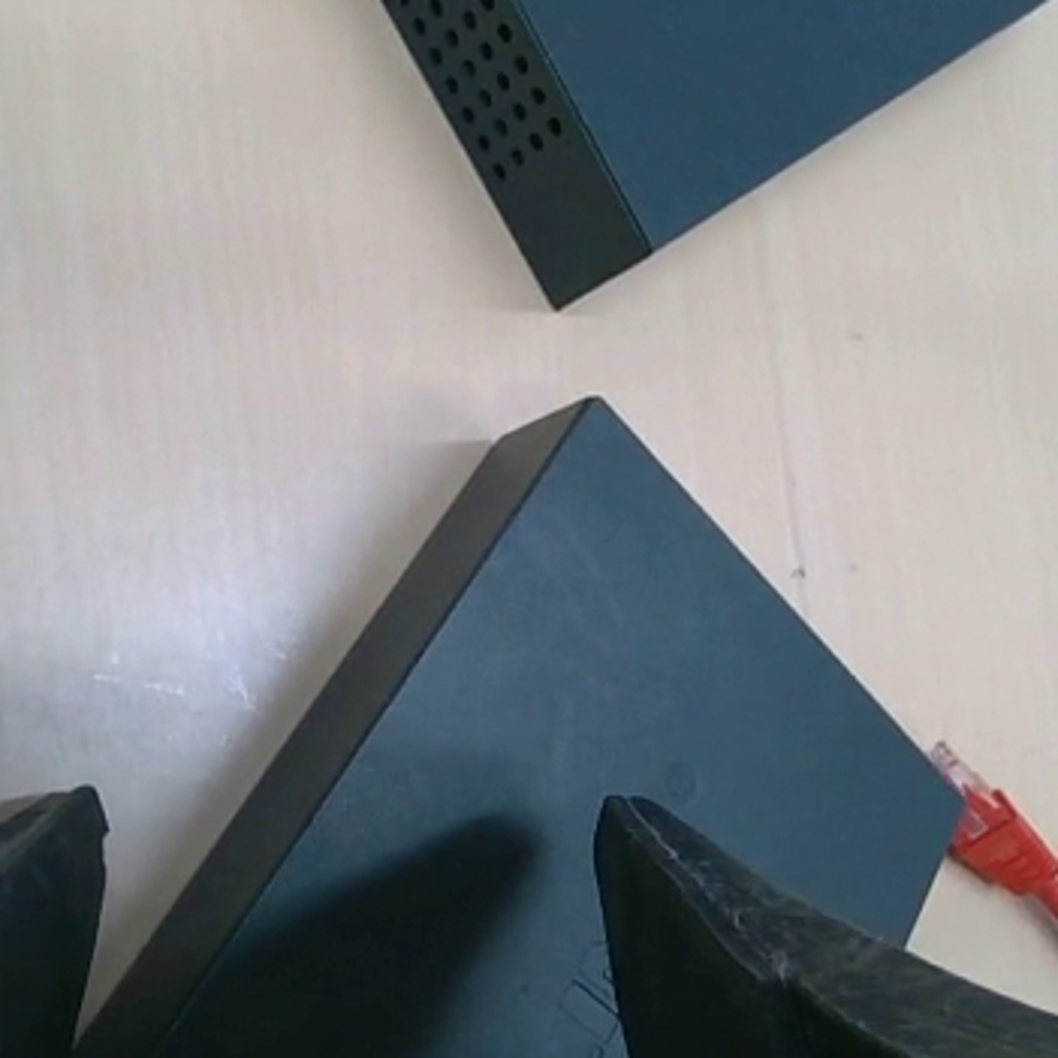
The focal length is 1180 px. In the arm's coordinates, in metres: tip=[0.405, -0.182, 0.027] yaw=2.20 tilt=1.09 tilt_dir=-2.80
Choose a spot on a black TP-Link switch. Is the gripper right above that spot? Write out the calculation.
Black TP-Link switch: at (619, 88)
Spot straight below the gripper: (350, 820)
Error right in the picture ≈ 0.040 m
Error up in the picture ≈ 0.108 m
Picture right, in the arm's axes = (cos(yaw), sin(yaw)) = (cos(2.20), sin(2.20)) = (-0.589, 0.808)
Picture up, in the arm's axes = (-sin(yaw), cos(yaw)) = (-0.808, -0.589)
Move = error right × picture right + error up × picture up = 0.040 × (-0.589, 0.808) + 0.108 × (-0.808, -0.589) = (-0.111, -0.031) m
Goal = tip + move = (0.405, -0.182) + (-0.111, -0.031) = (0.294, -0.213) m
Length of the move = √((-0.111)² + (-0.031)²) = 0.115 m
Lined up (within 0.02 m)? 0.115 ≥ 0.02, so no
